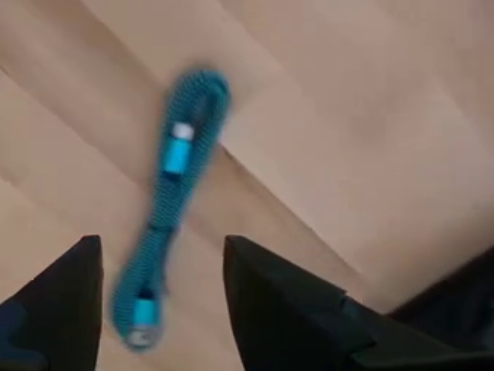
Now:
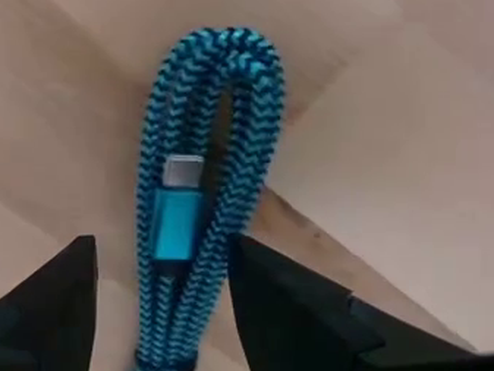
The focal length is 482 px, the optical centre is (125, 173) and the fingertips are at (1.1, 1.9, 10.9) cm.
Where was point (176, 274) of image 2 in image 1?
[174, 179]
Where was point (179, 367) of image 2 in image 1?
[170, 227]
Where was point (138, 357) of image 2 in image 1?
[150, 224]
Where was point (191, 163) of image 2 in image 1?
[186, 129]
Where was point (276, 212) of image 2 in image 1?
[222, 155]
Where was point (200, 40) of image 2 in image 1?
[196, 79]
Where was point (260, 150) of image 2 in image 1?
[219, 124]
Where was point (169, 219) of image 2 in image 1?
[174, 153]
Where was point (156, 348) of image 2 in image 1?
[160, 219]
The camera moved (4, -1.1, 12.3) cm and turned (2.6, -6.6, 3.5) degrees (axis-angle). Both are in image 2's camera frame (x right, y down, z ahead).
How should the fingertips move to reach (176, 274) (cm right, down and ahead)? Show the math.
Match in image 1: (174, 179)
Lens distortion: small
With the camera's turn undone = (174, 179) rotated by (-2.6, 6.6, -3.5) degrees = (232, 196)
Parallax in y = 196 − 274 = -78 px
Pixels from centre = 196 − 173 = 23 px
Depth = (focal length × move down − pixels from centre × move ahead) ÷ parallax = (482 × (-1.1) − 23 × 12.3) ÷ (-78) = (-530.2 − 282.9) ÷ (-78) = -813.1 ÷ (-78) = 10.4 cm
Right of the camera = (x − centre x) × depth ÷ focal length = (176 − 125) × 10.4 ÷ 482 = 1.1 cm
Down from the camera = (y − centre y) × depth ÷ focal length = (274 − 173) × 10.4 ÷ 482 = 2.2 cm
From the fingertips = (right, down, depth) − fingertips = (1.1, 2.2, 10.4) − (1.1, 1.9, 10.9) = (0.0, 0.3, -0.5) cm
Would closing now pinch that exact spot? yes
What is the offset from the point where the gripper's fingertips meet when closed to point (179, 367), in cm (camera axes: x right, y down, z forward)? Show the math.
Match in image 1: (170, 227)
Lens distortion: small
With the camera's turn undone = (170, 227) rotated by (-2.6, 6.6, -3.5) degrees = (231, 246)
Parallax in y = 246 − 367 = -121 px
Pixels from centre = 246 − 173 = 73 px
Depth = (focal length × move down − pixels from centre × move ahead) ÷ parallax = (482 × (-1.1) − 73 × 12.3) ÷ (-121) = (-530.2 − 897.9) ÷ (-121) = -1428.1 ÷ (-121) = 11.8 cm
Right of the camera = (x − centre x) × depth ÷ focal length = (179 − 125) × 11.8 ÷ 482 = 1.3 cm
Down from the camera = (y − centre y) × depth ÷ focal length = (367 − 173) × 11.8 ÷ 482 = 4.7 cm
From the fingertips = (right, down, depth) − fingertips = (1.3, 4.7, 11.8) − (1.1, 1.9, 10.9) = (0.2, 2.8, 0.9) cm
Would closing now pinch that exact spot? no
